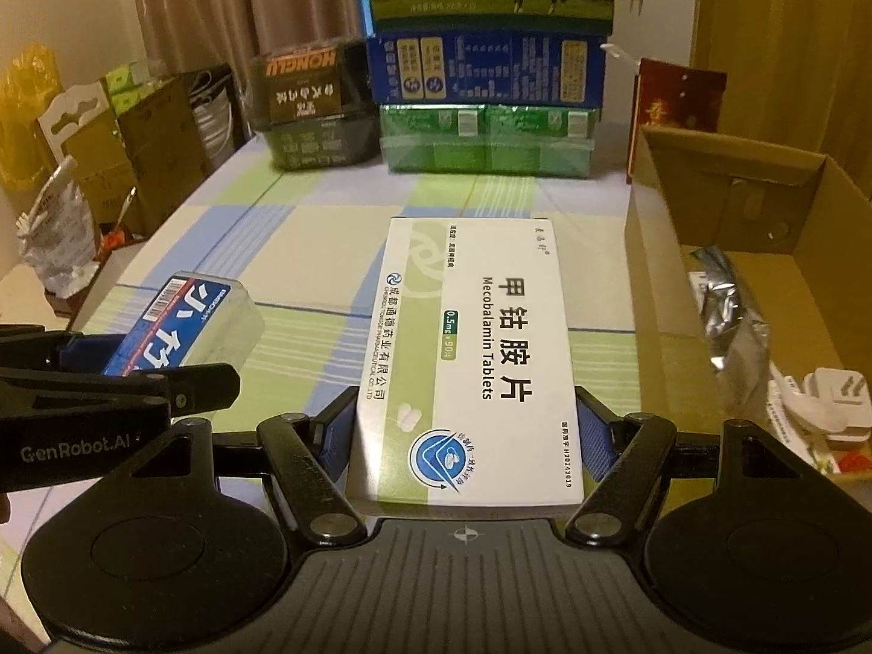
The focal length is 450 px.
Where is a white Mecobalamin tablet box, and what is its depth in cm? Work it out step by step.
Pixel: (473, 359)
Edge pixels: (363, 366), (572, 370)
Apparent size = sqrt((572 - 363)^2 + (370 - 366)^2) = 209 px
Actual size: about 6.4 cm
Distance from the camera = focal length * actual size / apparent size = 450 * 6.4 / 209 = 13.8 cm
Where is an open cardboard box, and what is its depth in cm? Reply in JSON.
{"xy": [769, 256], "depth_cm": 41.4}
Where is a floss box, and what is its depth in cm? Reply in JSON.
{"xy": [189, 323], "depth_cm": 16.8}
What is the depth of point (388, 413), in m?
0.126
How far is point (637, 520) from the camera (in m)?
0.059
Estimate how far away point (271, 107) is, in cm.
52.9
